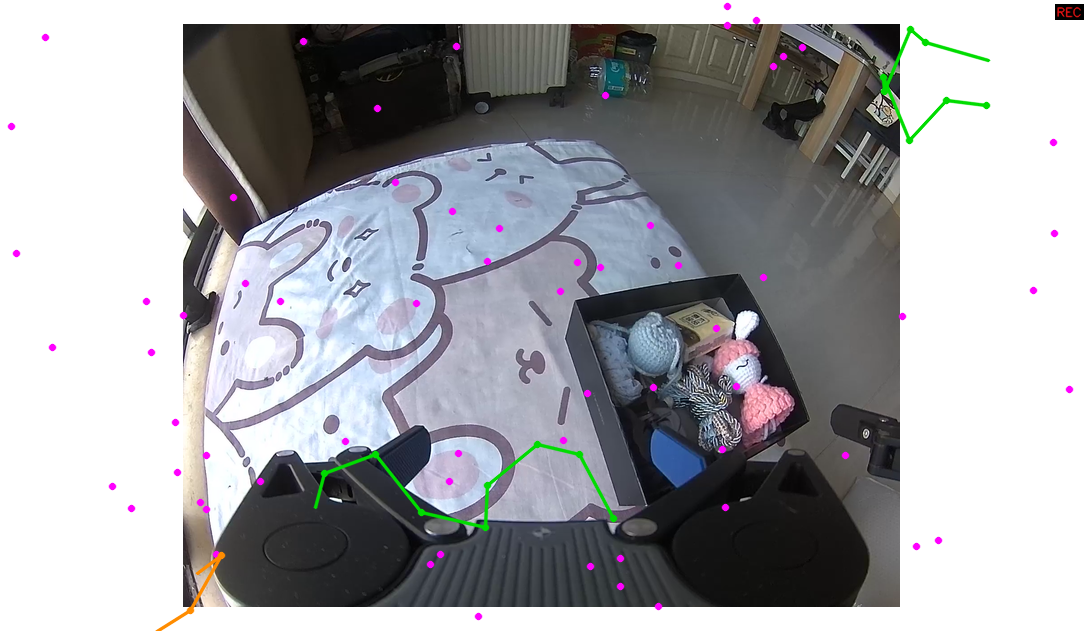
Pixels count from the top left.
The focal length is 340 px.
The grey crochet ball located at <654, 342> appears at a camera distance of 27 cm.
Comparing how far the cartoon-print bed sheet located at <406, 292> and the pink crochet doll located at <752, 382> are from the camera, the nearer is the pink crochet doll.
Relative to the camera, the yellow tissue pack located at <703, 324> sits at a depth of 31 cm.
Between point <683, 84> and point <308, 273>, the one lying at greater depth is point <683, 84>.
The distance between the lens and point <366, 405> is 30 cm.
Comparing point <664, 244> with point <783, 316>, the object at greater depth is point <783, 316>.
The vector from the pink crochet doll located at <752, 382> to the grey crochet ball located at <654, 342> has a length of 12 cm.
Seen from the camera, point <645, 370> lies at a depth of 29 cm.
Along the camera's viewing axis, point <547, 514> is 27 cm out.
